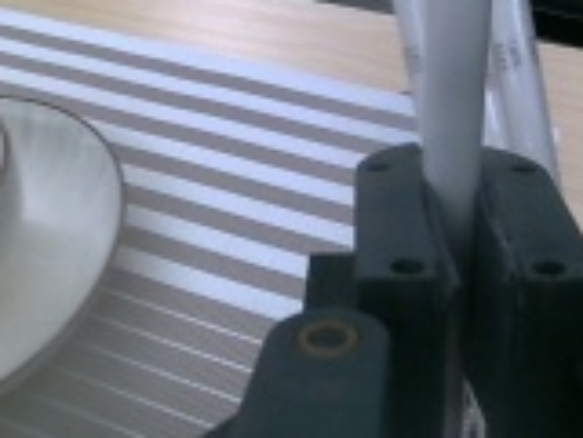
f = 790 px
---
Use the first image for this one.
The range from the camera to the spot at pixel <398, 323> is 78 millimetres.
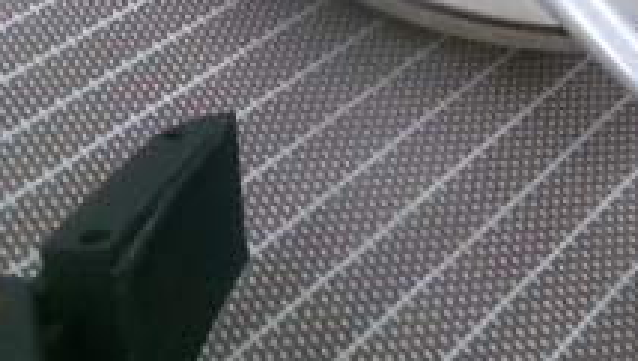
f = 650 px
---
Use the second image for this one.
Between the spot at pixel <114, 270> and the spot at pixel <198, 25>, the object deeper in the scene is the spot at pixel <198, 25>.
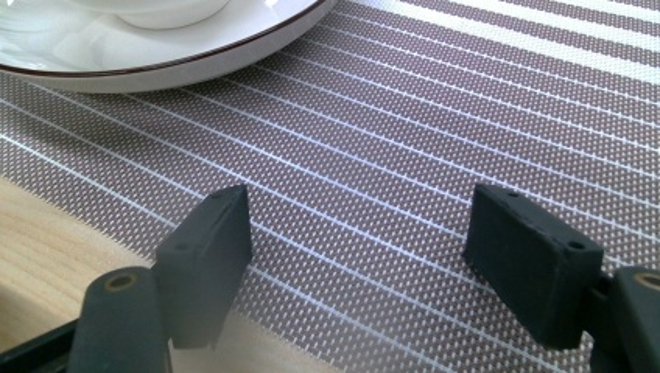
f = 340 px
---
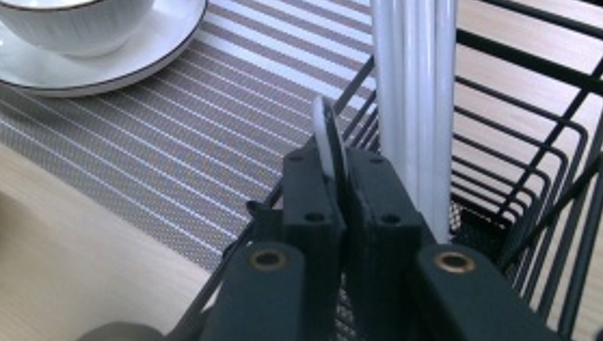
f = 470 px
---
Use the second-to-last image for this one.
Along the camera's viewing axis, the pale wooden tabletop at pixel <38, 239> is 111 millimetres out.
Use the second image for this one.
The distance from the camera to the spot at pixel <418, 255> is 126 millimetres.
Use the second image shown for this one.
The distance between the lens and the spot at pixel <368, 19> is 148 millimetres.
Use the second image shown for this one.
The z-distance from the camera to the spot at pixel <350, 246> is 127 millimetres.
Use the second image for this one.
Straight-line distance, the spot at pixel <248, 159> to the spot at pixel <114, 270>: 70 millimetres.
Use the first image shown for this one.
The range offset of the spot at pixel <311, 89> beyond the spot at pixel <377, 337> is 351 millimetres.
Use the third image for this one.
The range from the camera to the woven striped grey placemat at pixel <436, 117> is 133 millimetres.
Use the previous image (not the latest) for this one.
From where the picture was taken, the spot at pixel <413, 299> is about 99 millimetres away.
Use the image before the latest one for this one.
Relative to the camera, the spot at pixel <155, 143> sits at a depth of 130 millimetres.
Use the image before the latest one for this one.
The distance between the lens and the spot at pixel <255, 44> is 112 millimetres.
